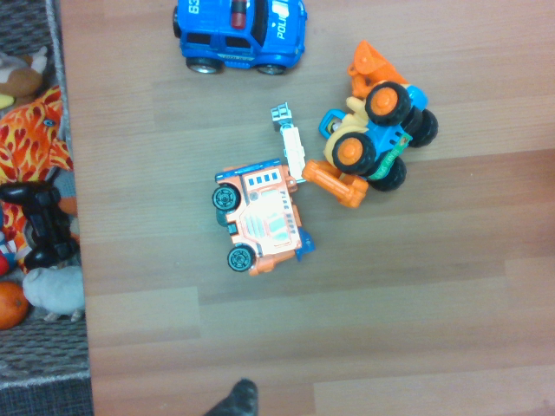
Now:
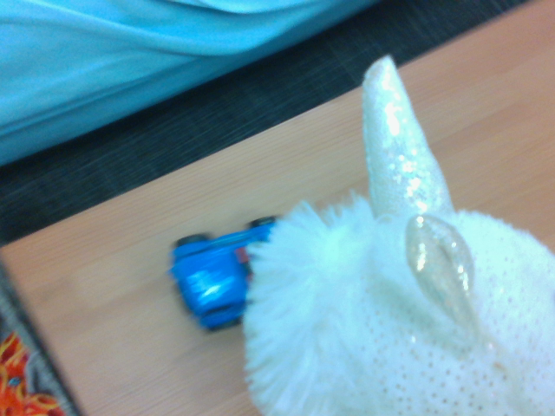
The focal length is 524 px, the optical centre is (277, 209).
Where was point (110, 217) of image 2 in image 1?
out of view
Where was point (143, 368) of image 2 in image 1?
[129, 80]
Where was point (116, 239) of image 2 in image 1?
out of view
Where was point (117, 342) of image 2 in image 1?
[116, 52]
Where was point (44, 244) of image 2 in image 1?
out of view
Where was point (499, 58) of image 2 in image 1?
out of view
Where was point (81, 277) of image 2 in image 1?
out of view
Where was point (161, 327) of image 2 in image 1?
[154, 54]
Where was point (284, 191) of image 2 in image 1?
out of view
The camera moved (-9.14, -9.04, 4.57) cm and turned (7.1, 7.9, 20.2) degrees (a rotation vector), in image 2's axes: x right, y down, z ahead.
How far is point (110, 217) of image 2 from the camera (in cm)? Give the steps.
Match in image 1: out of view, so can't triangulate
Estimated depth ≈ 32.8 cm
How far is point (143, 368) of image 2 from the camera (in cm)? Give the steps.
Match in image 1: (129, 80)
Lens distortion: small
Corrected for the turn = (129, 80) rotated by (-7.1, -7.9, -20.2) degrees = (26, 214)
Disparity in y = 214 − 368 = -154 px
Pixels from centre = 214 − 209 = 5 px
Depth = (focal length × move down − pixels from centre × move ahead) / disparity = (524 × (-9.04) − 5 × 4.57) / (-154) = (-4736.96 − 22.85) / (-154) = -4759.81 / (-154) = 30.9 cm
